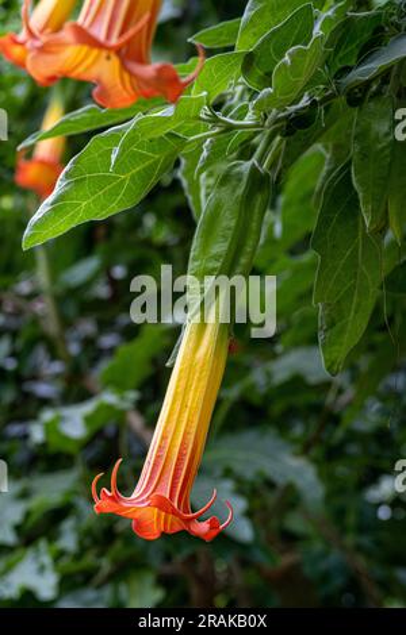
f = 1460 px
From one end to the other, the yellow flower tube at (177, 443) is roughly 4.7 in.
